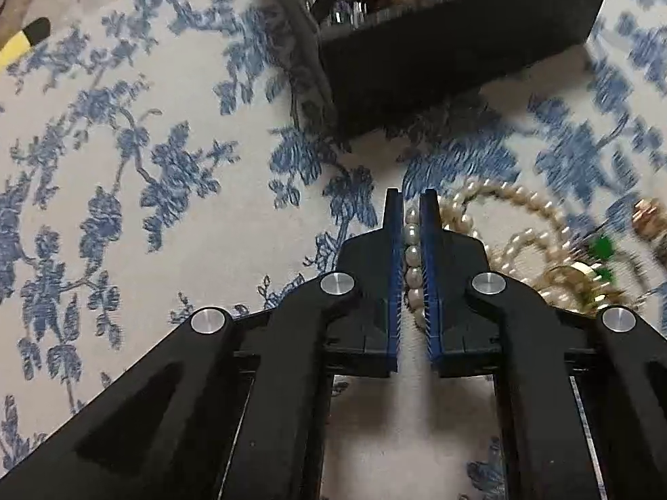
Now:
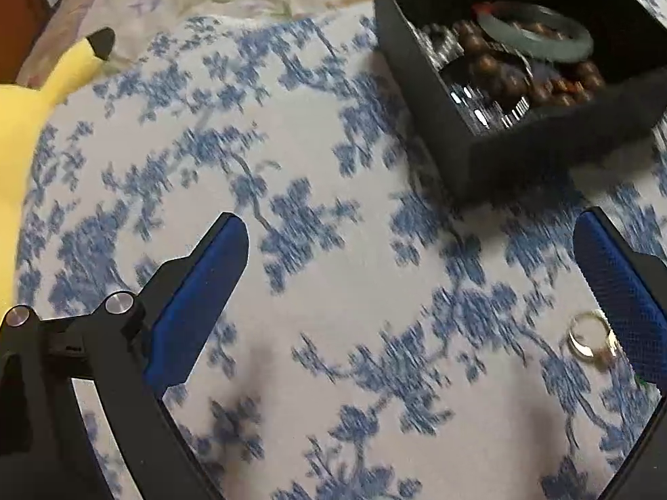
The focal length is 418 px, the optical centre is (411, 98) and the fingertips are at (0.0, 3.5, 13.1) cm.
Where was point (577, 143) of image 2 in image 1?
[474, 45]
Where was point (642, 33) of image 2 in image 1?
out of view
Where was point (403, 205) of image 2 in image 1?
[283, 140]
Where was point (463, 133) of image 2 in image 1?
[312, 37]
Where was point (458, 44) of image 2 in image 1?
out of view
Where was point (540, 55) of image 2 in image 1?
out of view
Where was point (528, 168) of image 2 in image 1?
[424, 84]
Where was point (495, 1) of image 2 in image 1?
out of view
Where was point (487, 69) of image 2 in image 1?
out of view
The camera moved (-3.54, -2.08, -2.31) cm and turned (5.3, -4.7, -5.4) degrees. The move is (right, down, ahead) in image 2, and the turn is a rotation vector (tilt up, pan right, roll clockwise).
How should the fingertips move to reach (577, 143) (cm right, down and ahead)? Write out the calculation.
Match in image 1: (474, 45)
Lens distortion: too large to triangulate
Depth by eye ~ 17.2 cm
Right of the camera ~ 7.3 cm
Down from the camera ~ 2.0 cm
Offset = (right, down, depth) - fingertips = (7.3, 2.0, 17.2) - (0.0, 3.5, 13.1) = (7.3, -1.5, 4.1) cm
Between the fingers? no
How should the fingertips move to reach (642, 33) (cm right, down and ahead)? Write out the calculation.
Match in image 1: out of view, so can't triangulate
Depth by eye ~ 19.9 cm
Right of the camera ~ 12.5 cm
Down from the camera ~ -3.5 cm
Offset = (right, down, depth) - fingertips = (12.5, -3.5, 19.9) - (0.0, 3.5, 13.1) = (12.5, -7.0, 6.8) cm
Between the fingers? no
